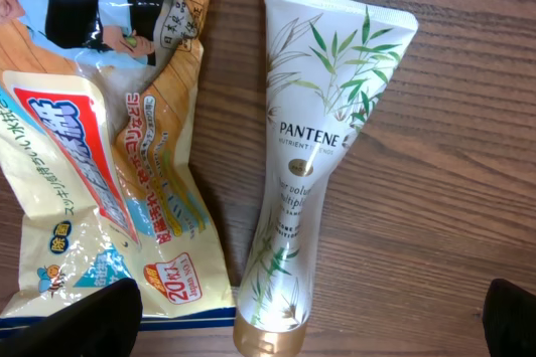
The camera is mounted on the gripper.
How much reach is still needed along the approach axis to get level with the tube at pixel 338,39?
Estimated 4.0 inches.
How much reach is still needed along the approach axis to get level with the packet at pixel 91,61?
Estimated 2.8 inches.
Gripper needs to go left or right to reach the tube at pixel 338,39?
right
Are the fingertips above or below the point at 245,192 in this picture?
The fingertips appear below the point at 245,192 in the picture.
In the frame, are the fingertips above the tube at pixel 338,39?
No.
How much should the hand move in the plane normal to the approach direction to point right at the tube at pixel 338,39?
The sideways and vertical offset from the gripper's axis to the tube at pixel 338,39 is 0.6 inches to the right and 2.5 inches up.
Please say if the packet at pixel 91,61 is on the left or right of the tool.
Left.
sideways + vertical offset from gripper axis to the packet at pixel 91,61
It's 3.5 inches to the left and 2.3 inches up.
